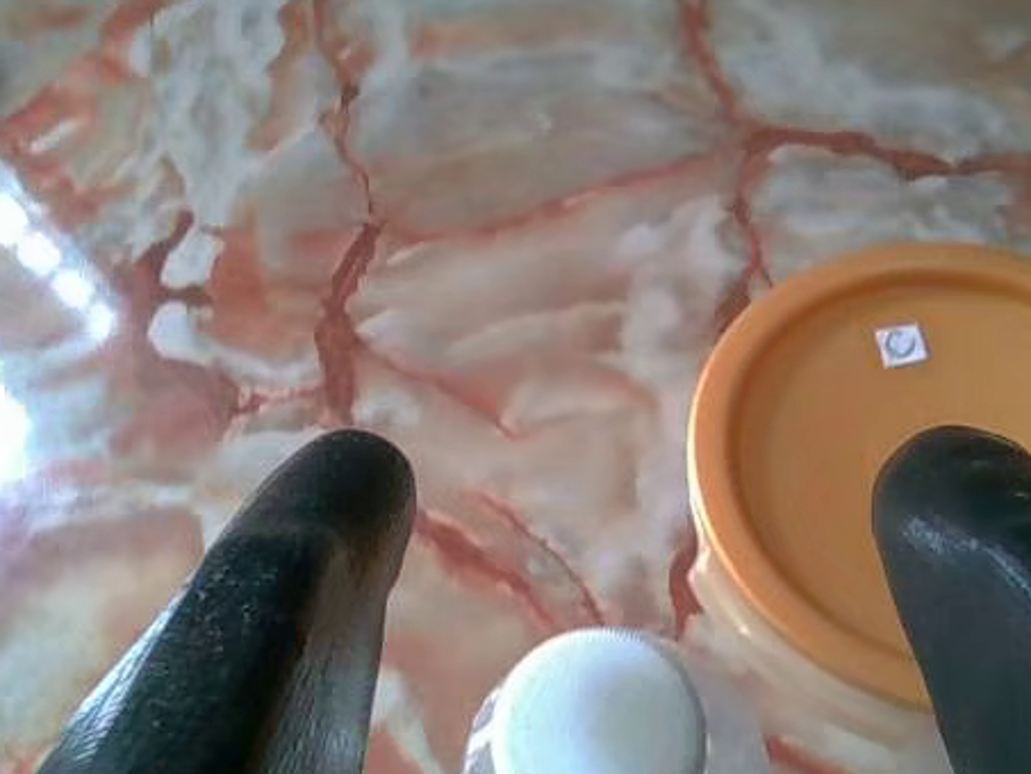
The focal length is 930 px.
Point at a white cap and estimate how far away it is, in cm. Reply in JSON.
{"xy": [597, 743], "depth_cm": 12.3}
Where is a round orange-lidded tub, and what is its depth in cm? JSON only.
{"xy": [895, 340], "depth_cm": 24.7}
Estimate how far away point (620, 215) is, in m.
0.350
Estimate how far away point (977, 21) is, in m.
0.383
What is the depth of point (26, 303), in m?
0.361
